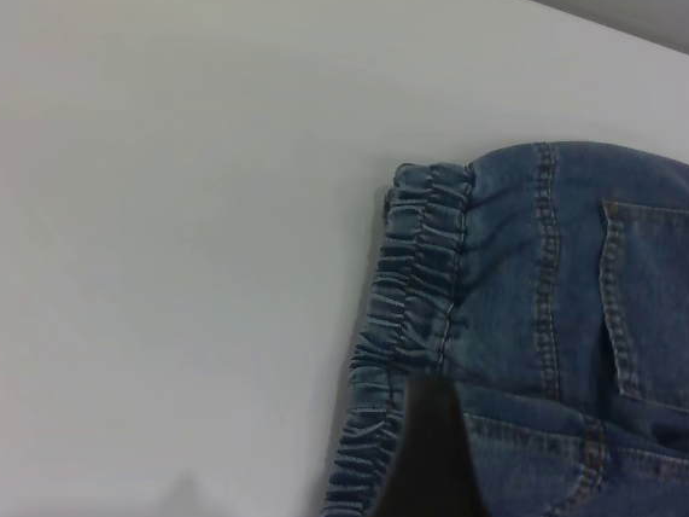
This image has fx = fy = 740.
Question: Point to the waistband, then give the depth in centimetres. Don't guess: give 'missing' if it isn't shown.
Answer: column 407, row 305, 36.4 centimetres

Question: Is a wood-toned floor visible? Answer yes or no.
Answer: no

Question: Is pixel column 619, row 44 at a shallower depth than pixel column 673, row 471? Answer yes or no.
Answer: no

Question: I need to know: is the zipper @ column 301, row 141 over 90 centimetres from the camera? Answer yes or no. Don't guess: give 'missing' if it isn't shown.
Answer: missing

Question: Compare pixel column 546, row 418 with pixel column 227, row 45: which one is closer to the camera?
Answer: pixel column 546, row 418

